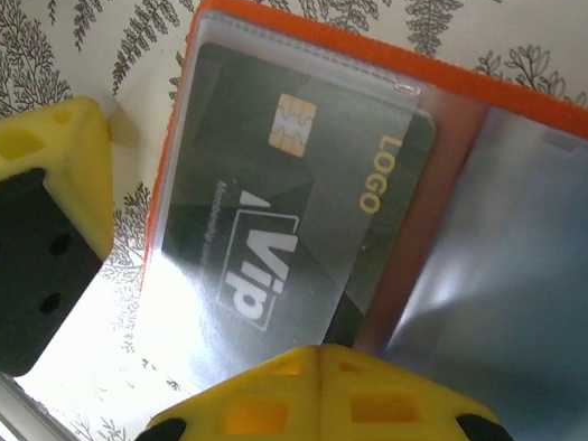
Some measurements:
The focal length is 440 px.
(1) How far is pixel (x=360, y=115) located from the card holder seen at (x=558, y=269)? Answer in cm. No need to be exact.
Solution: 4 cm.
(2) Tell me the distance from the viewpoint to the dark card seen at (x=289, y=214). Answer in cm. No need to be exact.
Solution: 9 cm.
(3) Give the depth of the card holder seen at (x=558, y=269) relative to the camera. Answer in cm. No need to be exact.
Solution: 7 cm.
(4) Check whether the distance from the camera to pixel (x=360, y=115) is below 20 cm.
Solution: Yes.
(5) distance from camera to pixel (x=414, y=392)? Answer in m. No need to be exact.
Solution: 0.07 m.
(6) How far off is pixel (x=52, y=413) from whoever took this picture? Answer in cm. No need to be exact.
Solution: 18 cm.
